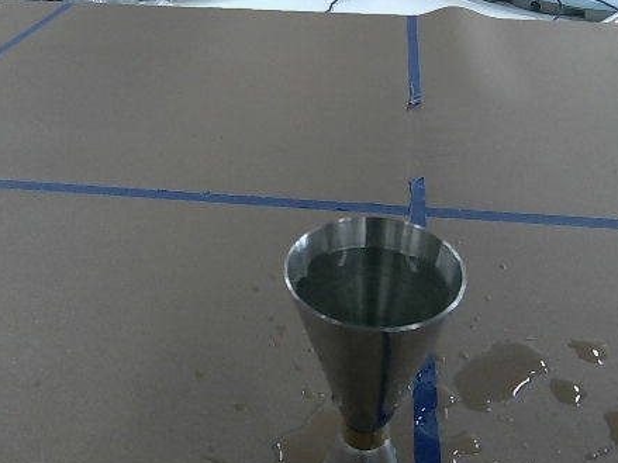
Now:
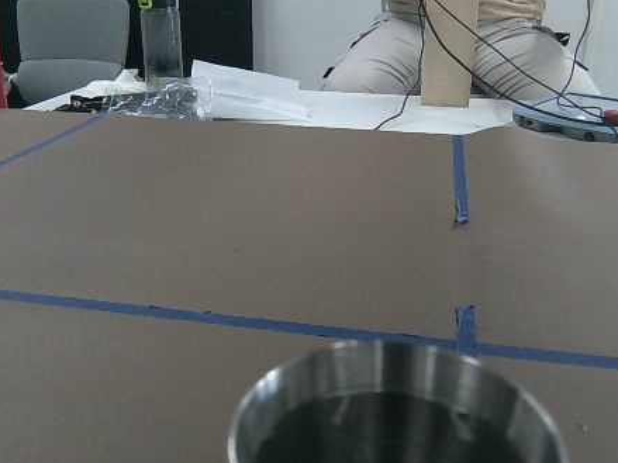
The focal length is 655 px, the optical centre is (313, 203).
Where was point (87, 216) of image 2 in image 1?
[83, 110]
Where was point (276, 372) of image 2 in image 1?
[305, 237]
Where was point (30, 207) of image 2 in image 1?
[27, 103]
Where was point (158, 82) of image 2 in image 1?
out of view
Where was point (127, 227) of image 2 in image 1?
[121, 119]
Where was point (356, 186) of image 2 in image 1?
[322, 72]
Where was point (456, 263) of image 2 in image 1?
[410, 142]
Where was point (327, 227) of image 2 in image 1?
[299, 113]
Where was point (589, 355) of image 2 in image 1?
[512, 213]
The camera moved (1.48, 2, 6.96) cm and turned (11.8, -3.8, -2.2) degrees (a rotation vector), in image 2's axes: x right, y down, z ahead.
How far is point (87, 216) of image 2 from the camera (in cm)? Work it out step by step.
Same point in image 1: (83, 110)
Lens distortion: small
Without the rotation = (83, 110) rotated by (-11.8, 3.8, 2.2) degrees = (134, 238)
Disparity in x = 134 − 87 = 47 px
Pixels from centre = 134 − 313 = -179 px
Depth = (focal length × move right − pixels from centre × move ahead) ÷ disparity = (655 × 1.48 − (-179) × 6.96) ÷ 47 = (969.4 − (-1245.84)) ÷ 47 = 2215.24 ÷ 47 = 47.1 cm
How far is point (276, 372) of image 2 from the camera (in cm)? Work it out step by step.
Same point in image 1: (305, 237)
Lens distortion: small
Without the rotation = (305, 237) rotated by (-11.8, 3.8, 2.2) degrees = (345, 376)
Disparity in x = 345 − 276 = 69 px
Pixels from centre = 345 − 313 = 32 px
Depth = (focal length × move right − pixels from centre × move ahead) ÷ disparity = (655 × 1.48 − 32 × 6.96) ÷ 69 = (969.4 − 222.72) ÷ 69 = 746.68 ÷ 69 = 10.8 cm
